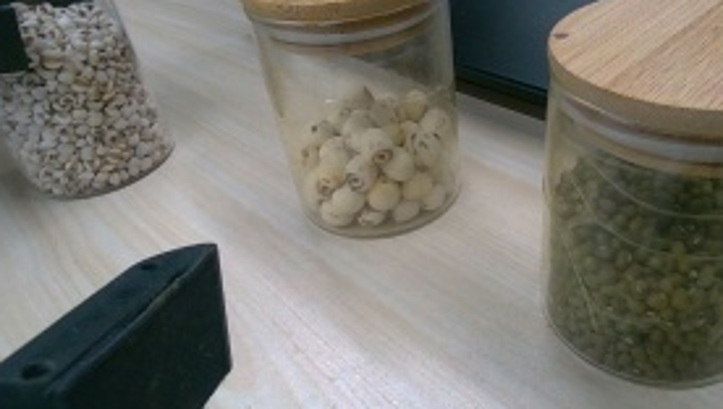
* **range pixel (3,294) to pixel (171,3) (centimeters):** 34.2
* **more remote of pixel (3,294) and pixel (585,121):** pixel (3,294)
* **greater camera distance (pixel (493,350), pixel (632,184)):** pixel (493,350)
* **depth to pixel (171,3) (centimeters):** 49.7
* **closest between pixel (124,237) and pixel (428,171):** pixel (428,171)
